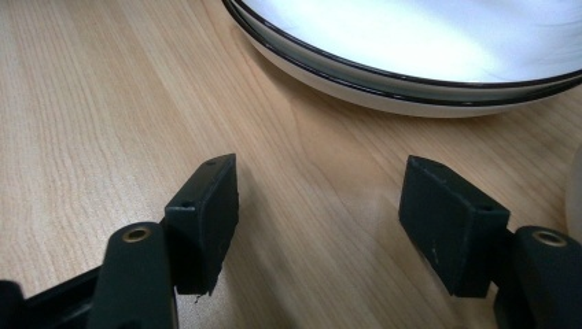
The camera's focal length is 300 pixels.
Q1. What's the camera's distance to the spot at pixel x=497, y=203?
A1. Around 6.5 cm

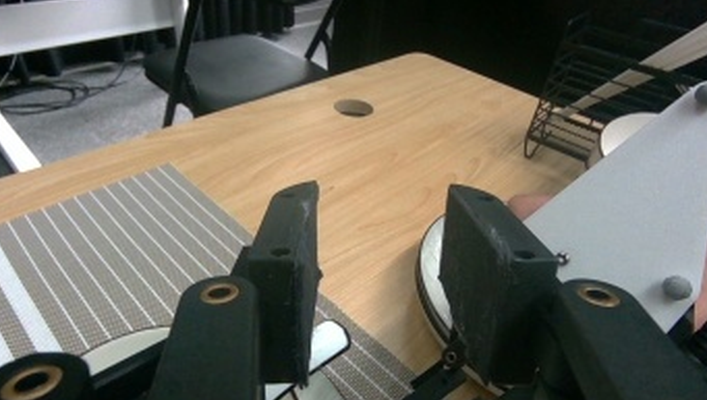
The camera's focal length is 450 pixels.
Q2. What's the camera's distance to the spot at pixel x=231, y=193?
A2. Around 40.6 cm

